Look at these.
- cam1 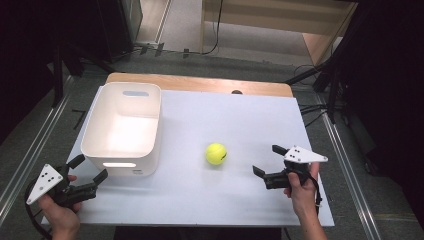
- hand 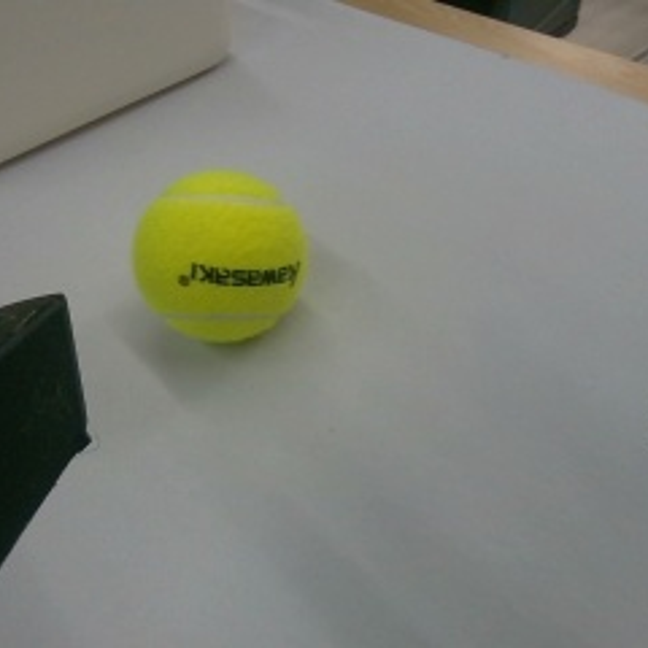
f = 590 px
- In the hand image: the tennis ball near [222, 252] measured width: 2.5 in
